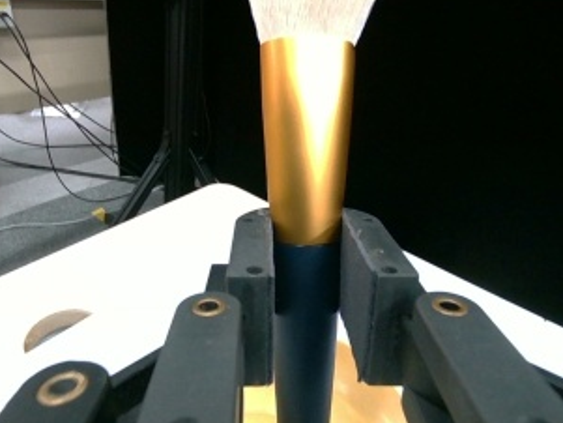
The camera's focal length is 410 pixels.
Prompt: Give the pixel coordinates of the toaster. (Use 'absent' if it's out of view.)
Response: absent

Prompt: Depth to the gold ferrule, please. (Use 'absent' if it's out of view.)
Response: 8.4 centimeters

Prompt: Find the distance between the spot at (x=217, y=38) and the camera.
Response: 112.3 centimeters

